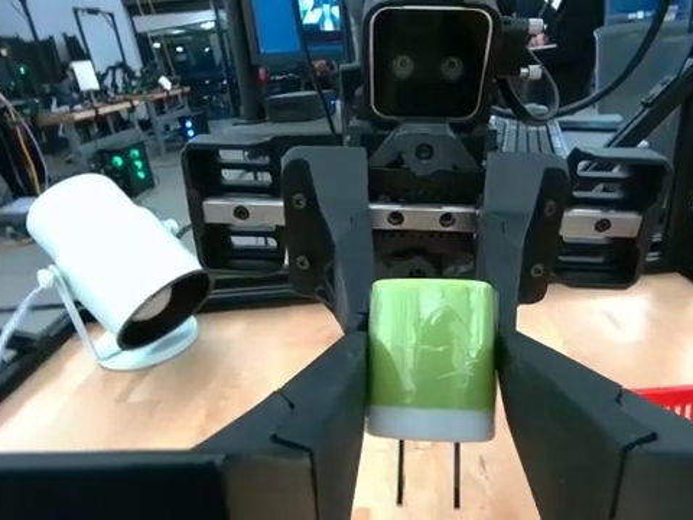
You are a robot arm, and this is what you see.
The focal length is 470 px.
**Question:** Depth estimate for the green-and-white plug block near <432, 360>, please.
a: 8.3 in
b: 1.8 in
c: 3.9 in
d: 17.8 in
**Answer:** c

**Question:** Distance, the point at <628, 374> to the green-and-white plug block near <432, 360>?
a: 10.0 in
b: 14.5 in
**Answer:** b

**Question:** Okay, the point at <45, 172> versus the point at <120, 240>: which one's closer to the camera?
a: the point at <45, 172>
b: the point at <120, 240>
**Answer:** b

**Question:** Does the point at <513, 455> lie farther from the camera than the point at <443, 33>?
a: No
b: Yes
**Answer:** b

